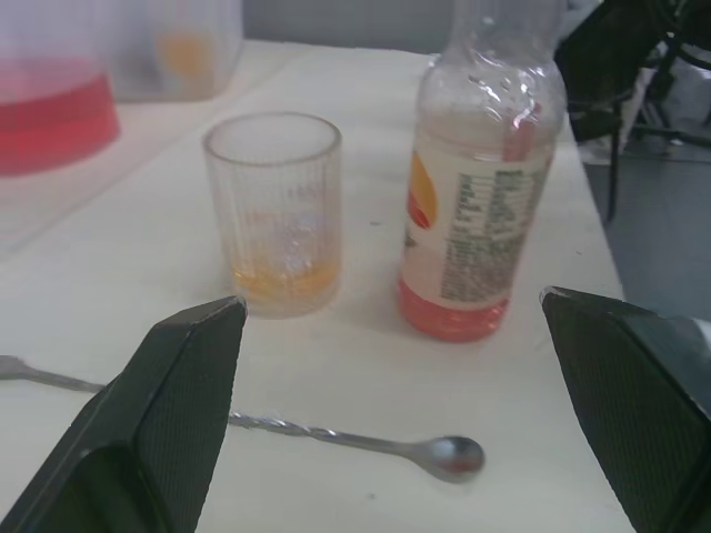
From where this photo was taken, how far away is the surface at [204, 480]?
74 millimeters
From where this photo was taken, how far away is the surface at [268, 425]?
198 millimeters
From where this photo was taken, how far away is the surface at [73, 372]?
221 millimeters
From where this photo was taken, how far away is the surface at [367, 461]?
185 millimeters
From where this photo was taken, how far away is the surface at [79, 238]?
316 millimeters
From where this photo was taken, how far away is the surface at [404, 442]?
191 millimeters
